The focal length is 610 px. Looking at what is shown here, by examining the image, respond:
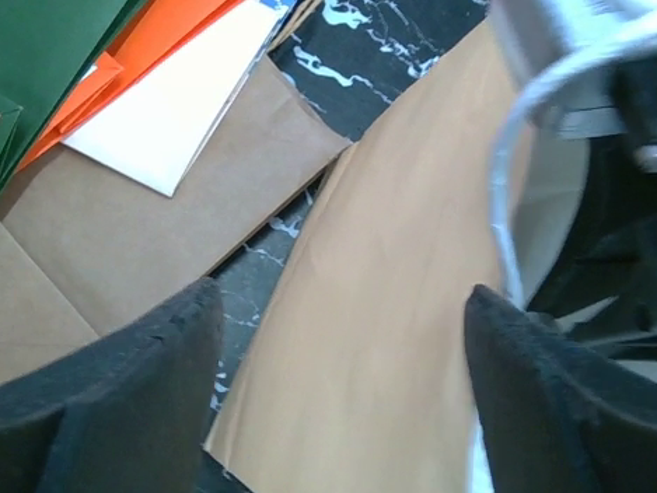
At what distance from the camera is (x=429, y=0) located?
501mm

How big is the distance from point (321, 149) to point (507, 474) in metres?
0.323

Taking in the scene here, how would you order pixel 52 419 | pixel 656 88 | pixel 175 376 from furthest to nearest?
1. pixel 175 376
2. pixel 656 88
3. pixel 52 419

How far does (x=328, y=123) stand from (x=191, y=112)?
11.3cm

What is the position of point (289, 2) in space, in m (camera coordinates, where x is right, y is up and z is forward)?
(-0.027, 0.173, 0.422)

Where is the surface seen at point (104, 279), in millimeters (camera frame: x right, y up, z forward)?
(-135, -20, 372)

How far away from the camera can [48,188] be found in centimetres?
37.9

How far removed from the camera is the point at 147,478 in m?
0.099

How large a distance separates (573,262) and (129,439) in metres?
0.165

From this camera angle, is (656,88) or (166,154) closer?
(656,88)

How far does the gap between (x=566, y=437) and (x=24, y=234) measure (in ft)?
1.200

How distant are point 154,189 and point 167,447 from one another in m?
0.292

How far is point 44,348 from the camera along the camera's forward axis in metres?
0.343

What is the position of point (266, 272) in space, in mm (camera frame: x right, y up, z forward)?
(-42, -18, 427)

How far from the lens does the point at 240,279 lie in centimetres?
42.3

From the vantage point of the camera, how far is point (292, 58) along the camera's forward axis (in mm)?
466

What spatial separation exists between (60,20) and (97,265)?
0.148m

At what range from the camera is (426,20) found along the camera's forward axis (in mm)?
496

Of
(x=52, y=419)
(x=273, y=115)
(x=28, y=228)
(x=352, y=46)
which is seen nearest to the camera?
(x=52, y=419)

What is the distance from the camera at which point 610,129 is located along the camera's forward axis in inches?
4.18

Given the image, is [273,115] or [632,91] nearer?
[632,91]

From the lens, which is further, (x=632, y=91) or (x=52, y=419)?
(x=632, y=91)

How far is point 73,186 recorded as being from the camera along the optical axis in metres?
0.380
